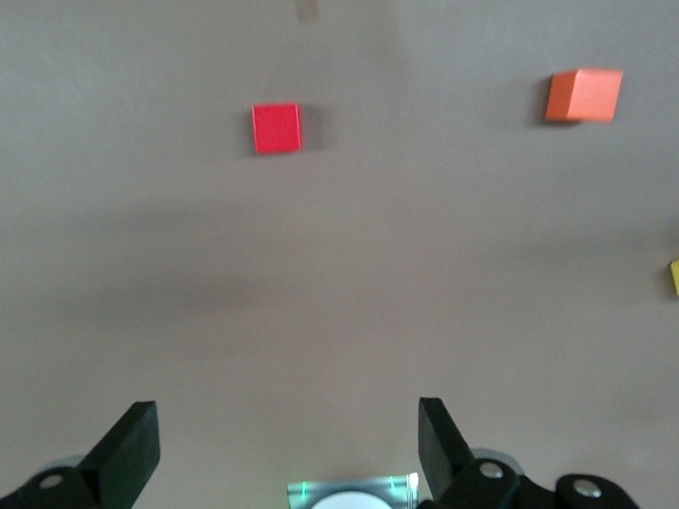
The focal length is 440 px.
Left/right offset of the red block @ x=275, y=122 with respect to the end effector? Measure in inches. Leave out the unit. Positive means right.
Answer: -1.4
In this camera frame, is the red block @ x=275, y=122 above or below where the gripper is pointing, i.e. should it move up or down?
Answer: up
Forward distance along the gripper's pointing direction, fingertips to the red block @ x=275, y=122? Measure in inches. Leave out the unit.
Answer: 12.4
